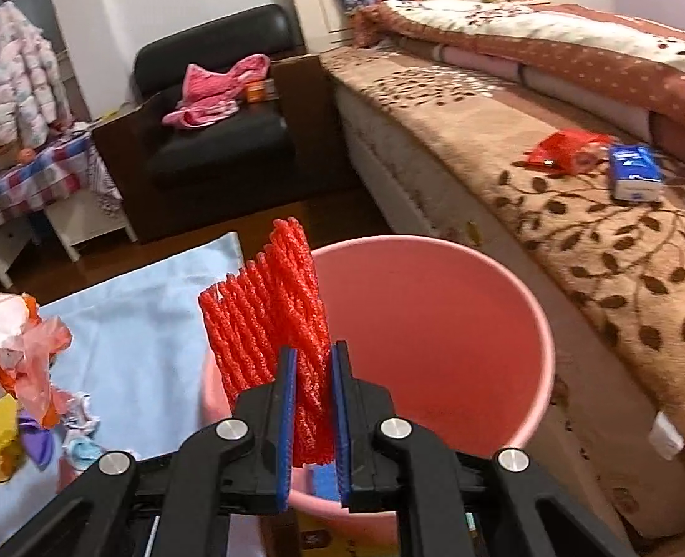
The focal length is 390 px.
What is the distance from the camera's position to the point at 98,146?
3.864 ft

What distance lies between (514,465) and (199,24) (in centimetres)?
211.9

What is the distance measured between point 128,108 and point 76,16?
75.8cm

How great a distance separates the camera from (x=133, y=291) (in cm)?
36.5

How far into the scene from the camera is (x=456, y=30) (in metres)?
0.796

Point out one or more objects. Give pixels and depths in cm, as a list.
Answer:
- pink bucket (496,345): 27.7 cm

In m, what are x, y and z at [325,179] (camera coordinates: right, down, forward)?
(-0.061, -0.380, 1.446)

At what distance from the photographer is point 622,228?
29.2 centimetres

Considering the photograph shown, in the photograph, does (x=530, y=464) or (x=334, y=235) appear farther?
(x=334, y=235)

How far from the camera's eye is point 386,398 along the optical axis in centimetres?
9.7

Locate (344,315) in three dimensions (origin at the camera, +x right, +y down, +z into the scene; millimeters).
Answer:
(2, 32, 337)

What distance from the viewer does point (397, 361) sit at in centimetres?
36.2

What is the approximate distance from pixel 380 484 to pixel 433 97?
753 mm

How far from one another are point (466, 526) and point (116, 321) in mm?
387

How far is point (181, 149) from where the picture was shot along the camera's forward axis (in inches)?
50.61

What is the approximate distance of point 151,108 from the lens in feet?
4.452

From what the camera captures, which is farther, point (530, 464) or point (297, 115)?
point (297, 115)

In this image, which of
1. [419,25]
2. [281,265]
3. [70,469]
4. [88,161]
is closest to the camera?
[281,265]
